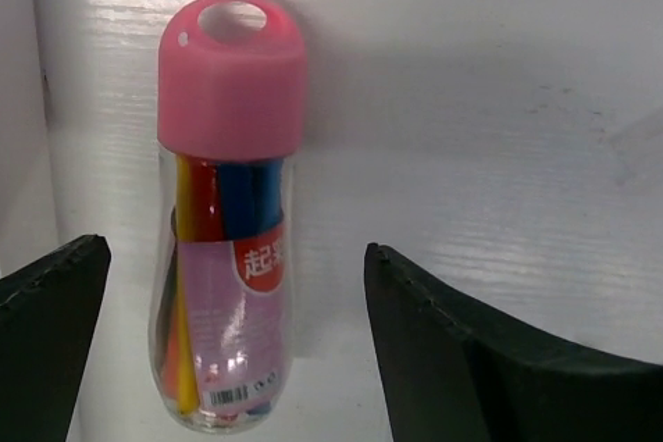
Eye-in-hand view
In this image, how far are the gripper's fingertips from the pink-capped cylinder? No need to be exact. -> 5 cm
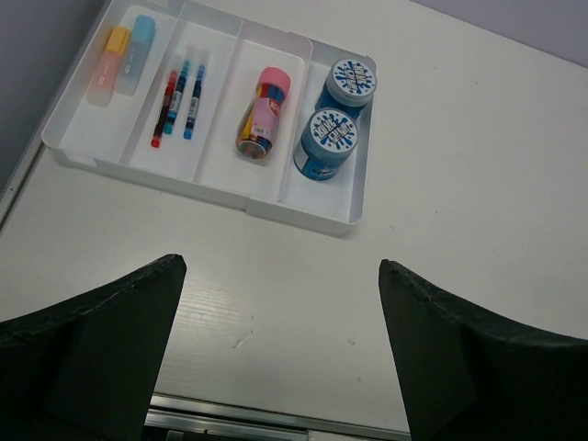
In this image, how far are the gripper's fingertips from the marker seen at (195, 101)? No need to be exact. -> 37 cm
